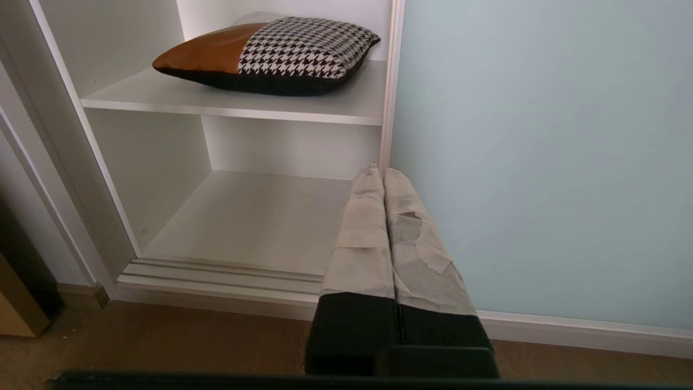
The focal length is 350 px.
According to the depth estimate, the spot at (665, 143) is 23.2 inches from the camera.
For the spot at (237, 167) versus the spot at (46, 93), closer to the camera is the spot at (46, 93).
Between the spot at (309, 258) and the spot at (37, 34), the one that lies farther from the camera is the spot at (309, 258).
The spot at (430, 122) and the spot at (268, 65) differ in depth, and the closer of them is the spot at (430, 122).
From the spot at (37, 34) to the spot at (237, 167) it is 30.1 inches.
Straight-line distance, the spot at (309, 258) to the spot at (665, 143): 32.4 inches.
